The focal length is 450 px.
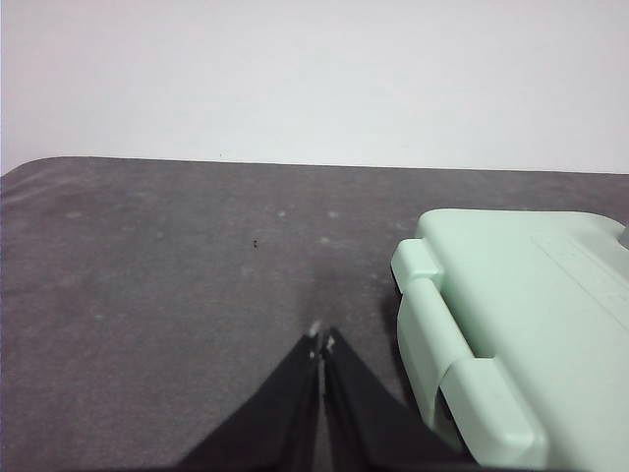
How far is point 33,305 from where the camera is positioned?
0.360 m

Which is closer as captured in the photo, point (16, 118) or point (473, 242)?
point (473, 242)

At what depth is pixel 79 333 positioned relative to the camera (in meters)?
0.333

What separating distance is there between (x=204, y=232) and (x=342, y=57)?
342mm

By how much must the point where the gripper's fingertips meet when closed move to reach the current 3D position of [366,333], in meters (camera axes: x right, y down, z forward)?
(0.034, 0.047, 0.228)

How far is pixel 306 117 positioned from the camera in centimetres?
68.8

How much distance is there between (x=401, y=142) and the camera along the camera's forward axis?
2.366 ft

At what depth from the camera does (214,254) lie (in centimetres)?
44.8

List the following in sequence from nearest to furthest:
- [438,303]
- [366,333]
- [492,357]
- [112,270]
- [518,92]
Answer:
[492,357] < [438,303] < [366,333] < [112,270] < [518,92]

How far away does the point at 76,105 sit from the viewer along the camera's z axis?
2.129 ft

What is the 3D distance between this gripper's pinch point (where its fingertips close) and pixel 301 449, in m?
0.038

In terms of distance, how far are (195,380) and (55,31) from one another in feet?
1.811

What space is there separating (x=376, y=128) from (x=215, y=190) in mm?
275

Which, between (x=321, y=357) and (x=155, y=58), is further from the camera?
(x=155, y=58)

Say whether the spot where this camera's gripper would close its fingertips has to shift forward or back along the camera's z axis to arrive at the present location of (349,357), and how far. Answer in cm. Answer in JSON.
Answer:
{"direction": "back", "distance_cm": 2.3}

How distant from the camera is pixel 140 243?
1.508 feet

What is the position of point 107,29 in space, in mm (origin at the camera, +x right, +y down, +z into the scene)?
(-290, -280, 608)

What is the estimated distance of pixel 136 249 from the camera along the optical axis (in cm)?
44.7

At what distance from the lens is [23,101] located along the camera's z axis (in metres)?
0.639

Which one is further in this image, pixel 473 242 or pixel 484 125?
pixel 484 125

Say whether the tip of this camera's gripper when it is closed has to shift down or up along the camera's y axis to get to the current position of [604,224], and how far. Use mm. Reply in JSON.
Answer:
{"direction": "up", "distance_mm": 39}

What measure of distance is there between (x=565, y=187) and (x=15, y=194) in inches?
30.11

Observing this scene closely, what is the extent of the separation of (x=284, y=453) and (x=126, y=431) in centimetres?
23.3

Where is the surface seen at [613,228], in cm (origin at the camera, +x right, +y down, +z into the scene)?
(22.1, -0.6, 34.0)

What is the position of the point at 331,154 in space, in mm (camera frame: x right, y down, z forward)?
(16, -132, 720)

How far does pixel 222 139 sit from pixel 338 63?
209 mm

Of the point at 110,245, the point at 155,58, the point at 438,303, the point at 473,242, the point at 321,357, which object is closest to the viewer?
the point at 321,357
